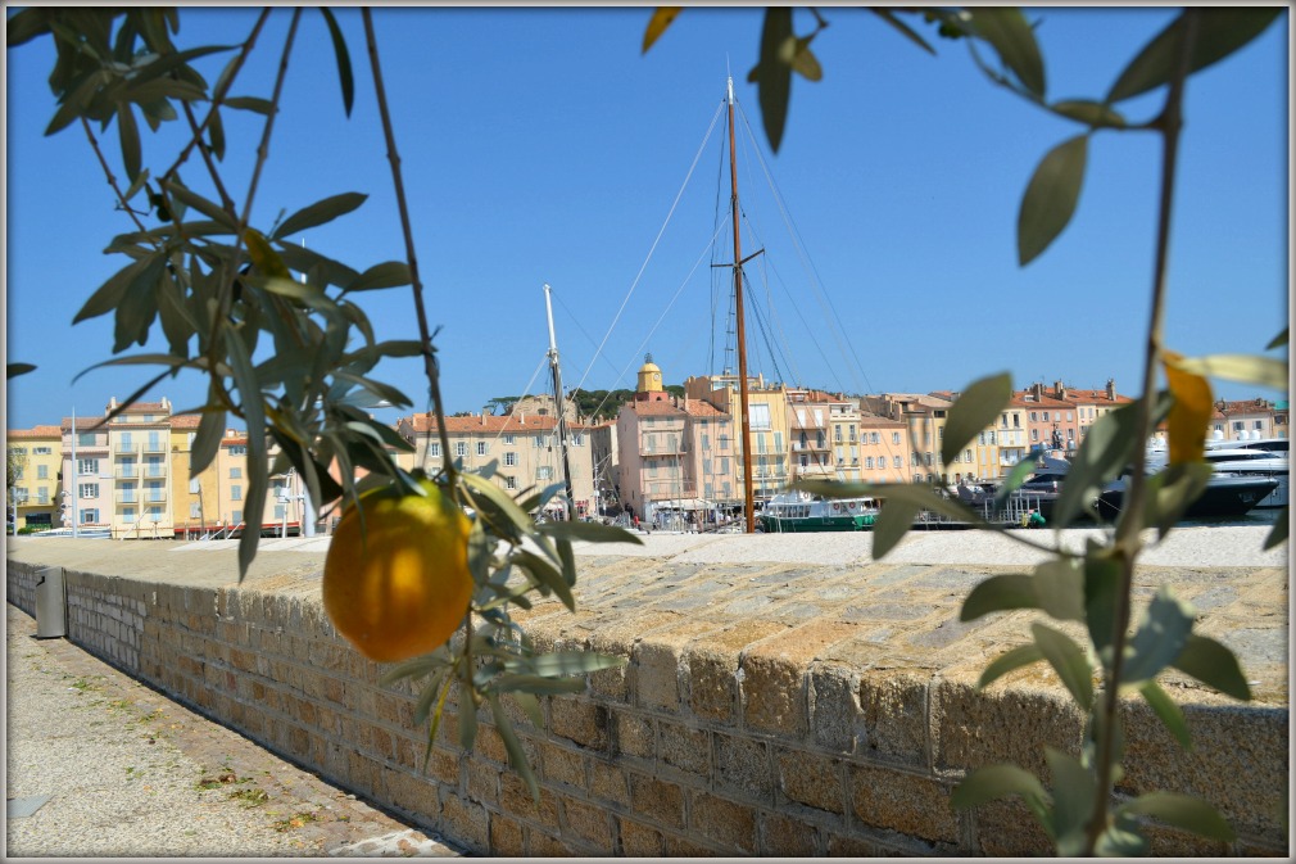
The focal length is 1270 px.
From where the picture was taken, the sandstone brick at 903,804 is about 2424 mm away.
